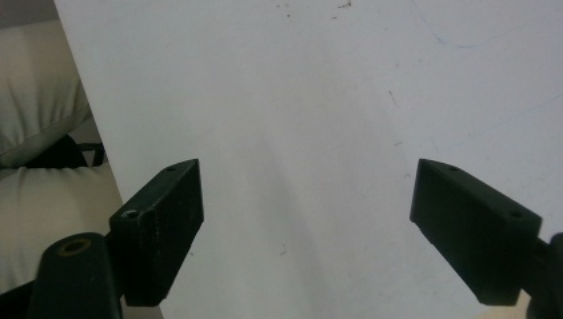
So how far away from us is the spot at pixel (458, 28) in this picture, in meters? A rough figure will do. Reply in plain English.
The z-distance from the camera to the spot at pixel (458, 28) is 0.26 m.
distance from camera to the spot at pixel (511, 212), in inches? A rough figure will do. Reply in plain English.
The z-distance from the camera to the spot at pixel (511, 212) is 3 in.
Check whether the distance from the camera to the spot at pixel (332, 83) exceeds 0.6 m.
no
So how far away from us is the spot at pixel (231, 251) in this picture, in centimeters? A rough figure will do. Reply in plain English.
Along the camera's viewing axis, the spot at pixel (231, 251) is 22 cm out.
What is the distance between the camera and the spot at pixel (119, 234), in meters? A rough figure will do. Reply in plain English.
The depth of the spot at pixel (119, 234) is 0.07 m.
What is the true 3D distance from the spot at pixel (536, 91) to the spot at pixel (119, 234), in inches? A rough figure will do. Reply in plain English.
The 3D distance between the spot at pixel (536, 91) and the spot at pixel (119, 234) comes to 13 in.
